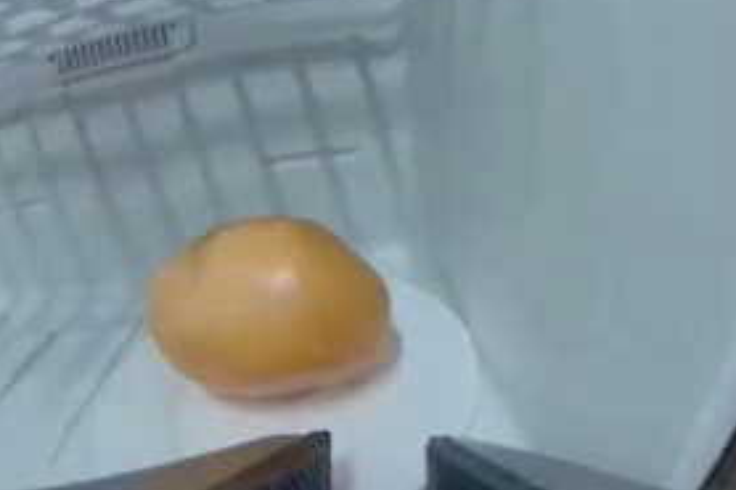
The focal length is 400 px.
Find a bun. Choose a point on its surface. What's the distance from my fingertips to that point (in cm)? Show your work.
Where the fingertips would meet: pixel (357, 423), depth ≈ 10.7 cm
Bun: pixel (271, 300), depth ≈ 11.7 cm
Ahead = object depth − fingertip depth = 11.7 − 10.7 = 1.0 cm
Right of the fingertips ≈ -2.6 cm
Down from the fingertips ≈ -3.4 cm
Total distance = √(ahead² + right² + down²) = √(1.0² + (-2.6)² + (-3.4)²) = 4.4 cm
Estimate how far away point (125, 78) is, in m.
0.19
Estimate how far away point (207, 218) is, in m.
0.22
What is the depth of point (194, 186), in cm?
21.7
